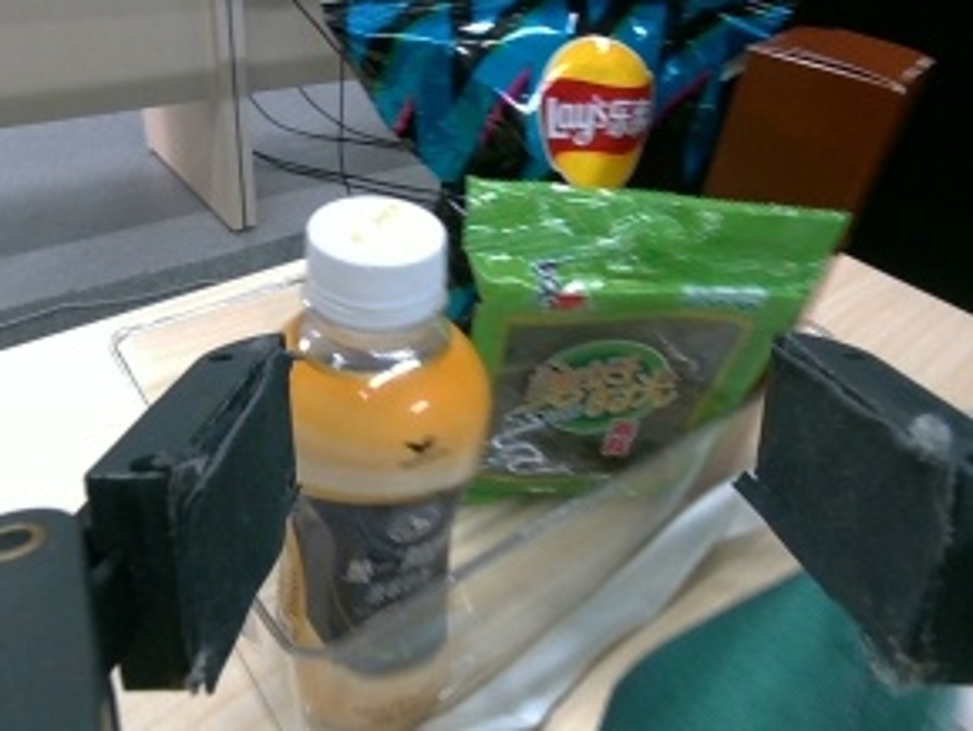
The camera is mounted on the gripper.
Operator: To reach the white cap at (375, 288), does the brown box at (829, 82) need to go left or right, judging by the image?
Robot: left
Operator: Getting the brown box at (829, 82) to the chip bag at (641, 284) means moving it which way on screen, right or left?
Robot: left
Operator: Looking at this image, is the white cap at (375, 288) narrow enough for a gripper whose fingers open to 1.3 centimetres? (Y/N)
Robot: N
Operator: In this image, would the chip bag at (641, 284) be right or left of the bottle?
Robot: right
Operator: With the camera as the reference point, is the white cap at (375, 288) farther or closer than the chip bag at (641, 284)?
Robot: closer
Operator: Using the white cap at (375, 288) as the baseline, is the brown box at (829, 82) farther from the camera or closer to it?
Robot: farther
